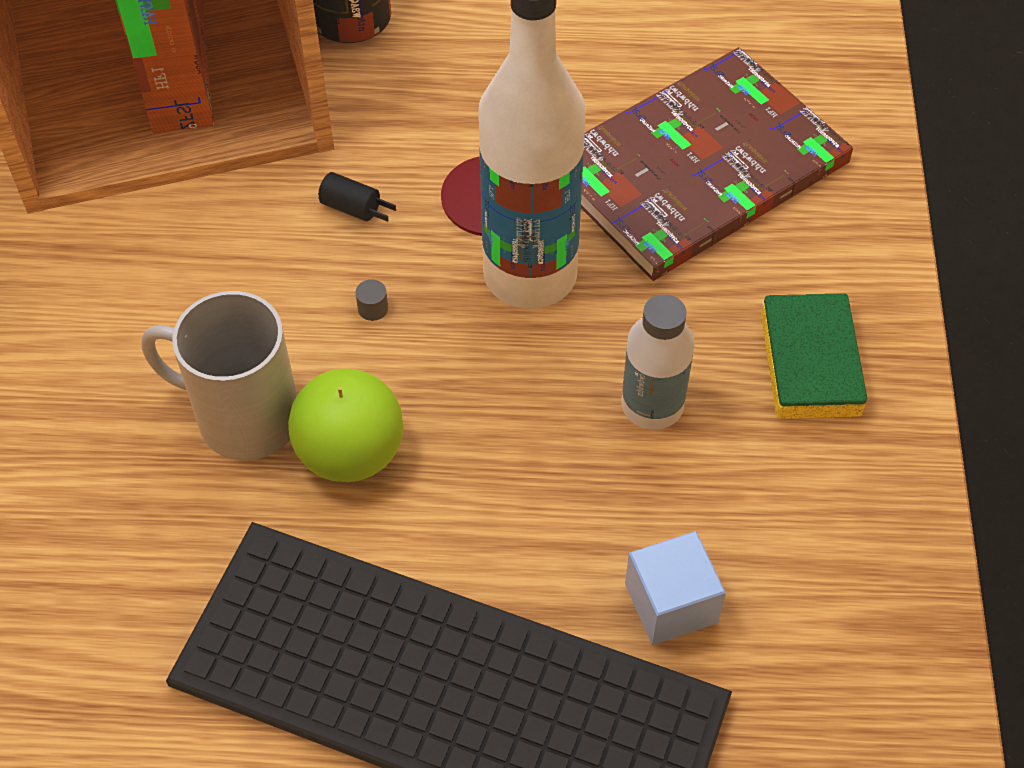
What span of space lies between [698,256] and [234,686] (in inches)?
19.89

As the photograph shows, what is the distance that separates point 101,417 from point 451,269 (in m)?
0.297

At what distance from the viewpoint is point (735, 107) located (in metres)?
1.324

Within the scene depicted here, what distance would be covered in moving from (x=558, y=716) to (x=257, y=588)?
0.745 ft

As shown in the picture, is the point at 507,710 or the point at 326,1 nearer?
the point at 507,710

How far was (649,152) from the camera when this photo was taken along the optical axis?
129.6cm

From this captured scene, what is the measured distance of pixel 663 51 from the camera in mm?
1388

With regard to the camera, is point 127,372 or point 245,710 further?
point 127,372

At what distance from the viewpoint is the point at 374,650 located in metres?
1.051

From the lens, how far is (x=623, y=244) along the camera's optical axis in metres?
1.260

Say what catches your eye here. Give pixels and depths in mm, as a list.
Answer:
- cylinder [371, 300]: 1208 mm
- sponge [813, 356]: 1175 mm

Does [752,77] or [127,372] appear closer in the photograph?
[127,372]

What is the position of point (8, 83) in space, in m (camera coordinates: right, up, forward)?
(-0.406, 0.242, 1.252)

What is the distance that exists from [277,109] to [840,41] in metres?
0.505

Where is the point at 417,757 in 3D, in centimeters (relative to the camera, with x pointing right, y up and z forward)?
(-6.2, -24.4, 101.3)

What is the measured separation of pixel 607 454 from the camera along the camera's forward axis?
1.156 metres

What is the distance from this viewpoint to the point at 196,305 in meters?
1.100

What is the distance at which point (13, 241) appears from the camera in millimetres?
1270
